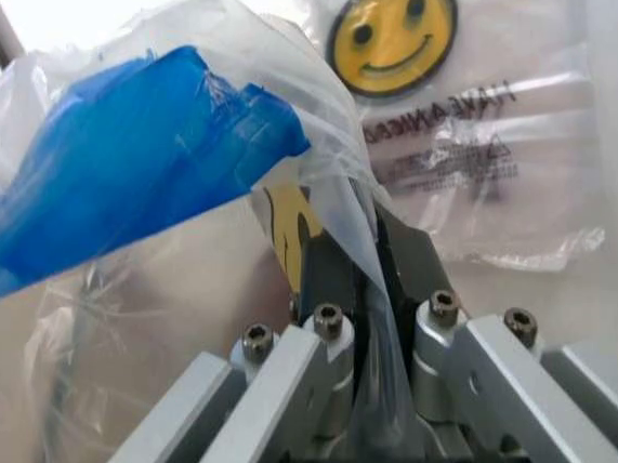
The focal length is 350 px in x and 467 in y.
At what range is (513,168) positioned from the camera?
0.31 m

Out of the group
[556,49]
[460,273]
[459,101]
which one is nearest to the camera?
[556,49]

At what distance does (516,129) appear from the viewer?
0.30 meters

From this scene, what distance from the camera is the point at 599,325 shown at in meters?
0.37

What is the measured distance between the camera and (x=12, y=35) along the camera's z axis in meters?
0.75

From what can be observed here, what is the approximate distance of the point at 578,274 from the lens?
0.36 meters

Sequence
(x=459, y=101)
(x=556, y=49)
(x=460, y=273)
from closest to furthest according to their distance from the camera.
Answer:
(x=556, y=49) < (x=459, y=101) < (x=460, y=273)

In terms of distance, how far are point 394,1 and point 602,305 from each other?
0.32 m

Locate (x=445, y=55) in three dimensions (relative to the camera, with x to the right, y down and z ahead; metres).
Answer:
(0.128, -0.124, 0.323)

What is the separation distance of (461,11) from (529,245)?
0.17 m

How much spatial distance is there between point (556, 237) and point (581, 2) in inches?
5.64

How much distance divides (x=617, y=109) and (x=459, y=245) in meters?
0.16

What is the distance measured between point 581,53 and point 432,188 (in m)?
0.15

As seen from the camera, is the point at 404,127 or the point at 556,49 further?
the point at 404,127

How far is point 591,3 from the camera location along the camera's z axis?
27.4cm

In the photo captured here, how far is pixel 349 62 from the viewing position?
0.37 m

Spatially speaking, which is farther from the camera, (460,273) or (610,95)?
(460,273)

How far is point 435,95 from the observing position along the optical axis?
1.121ft

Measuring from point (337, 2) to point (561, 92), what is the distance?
212 millimetres

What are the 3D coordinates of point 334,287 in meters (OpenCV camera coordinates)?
(0.008, 0.012, 0.101)

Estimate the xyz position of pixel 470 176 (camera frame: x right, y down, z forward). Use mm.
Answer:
(160, -41, 342)

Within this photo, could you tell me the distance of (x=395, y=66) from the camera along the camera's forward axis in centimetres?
35.2
